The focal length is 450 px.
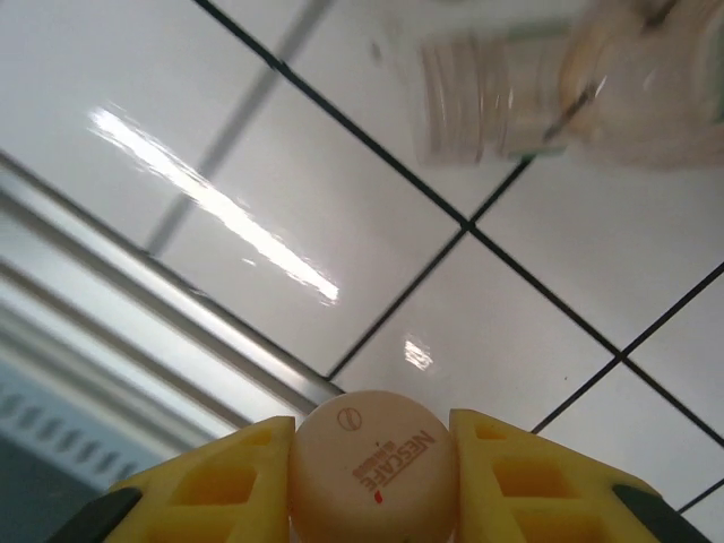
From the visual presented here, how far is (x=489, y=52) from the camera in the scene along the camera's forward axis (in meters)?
0.17

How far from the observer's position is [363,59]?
6.65 inches

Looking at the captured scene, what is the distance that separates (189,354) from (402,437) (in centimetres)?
15.8

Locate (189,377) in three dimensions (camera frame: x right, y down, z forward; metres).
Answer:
(-0.084, 0.049, 0.217)

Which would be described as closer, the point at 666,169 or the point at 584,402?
the point at 666,169

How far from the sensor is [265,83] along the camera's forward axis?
0.565ft

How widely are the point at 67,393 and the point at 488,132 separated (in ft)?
0.76

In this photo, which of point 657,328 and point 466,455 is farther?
point 657,328

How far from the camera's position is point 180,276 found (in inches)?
7.87

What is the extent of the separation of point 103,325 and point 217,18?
14.3cm

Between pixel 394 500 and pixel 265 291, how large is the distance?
140mm

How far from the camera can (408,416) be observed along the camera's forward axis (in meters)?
0.09

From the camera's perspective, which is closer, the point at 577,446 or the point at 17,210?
the point at 17,210

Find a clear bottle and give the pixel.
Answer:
[566,92]

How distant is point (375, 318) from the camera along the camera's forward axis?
0.20 metres

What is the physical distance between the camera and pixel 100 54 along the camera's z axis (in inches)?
6.68

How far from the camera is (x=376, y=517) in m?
0.07

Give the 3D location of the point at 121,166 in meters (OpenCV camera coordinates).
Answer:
(-0.100, -0.045, 0.184)
